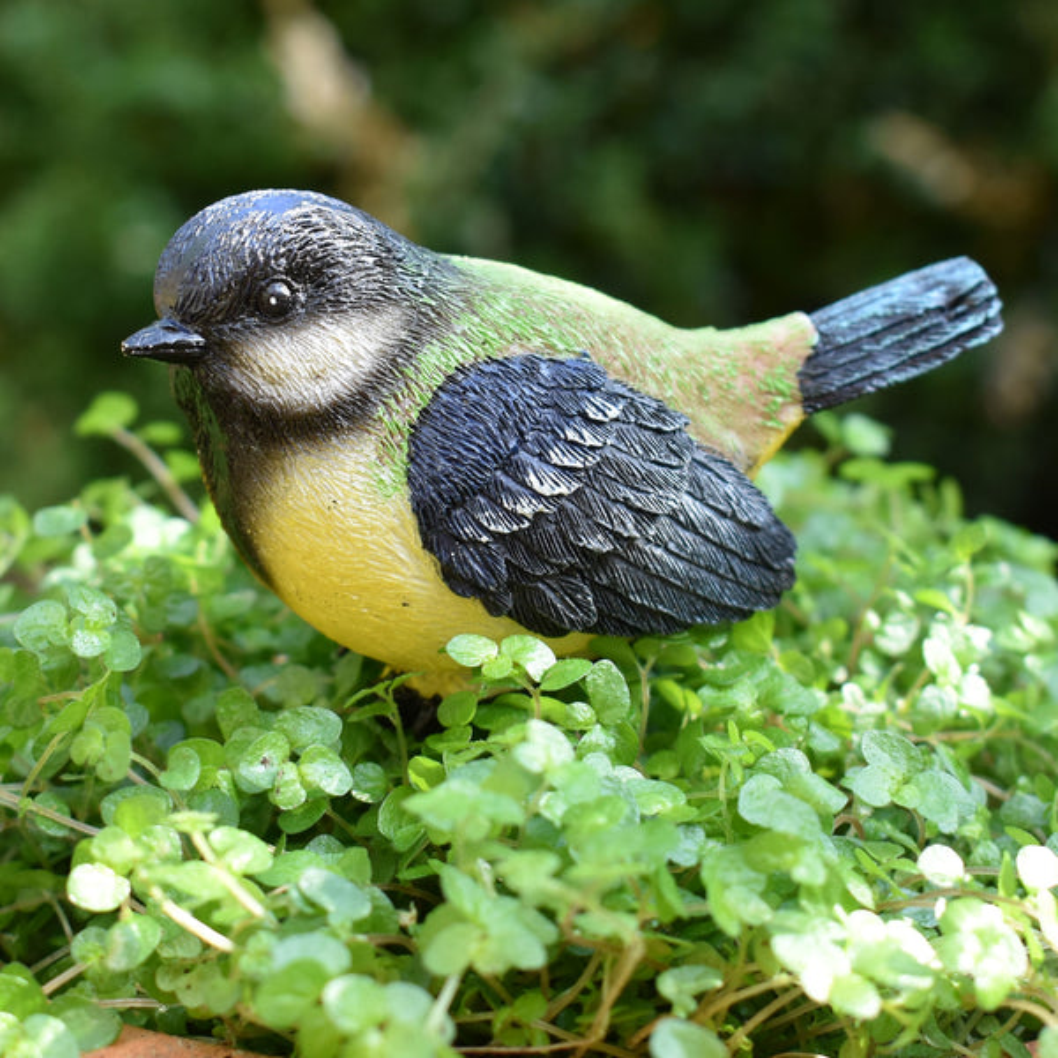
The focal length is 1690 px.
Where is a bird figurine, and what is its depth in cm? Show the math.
Pixel: (503, 431)
Endpoints: (122, 346), (997, 332)
Size in pixels = √((997 - 122)² + (346 - 332)²) = 875 px
Real size ≈ 11.5 cm
Distance from the camera = focal length × real size / size in pixels = 1690 × 11.5 / 875 = 22.2 cm
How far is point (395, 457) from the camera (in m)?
0.22
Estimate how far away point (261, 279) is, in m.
0.21
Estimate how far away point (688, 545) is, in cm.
23.0
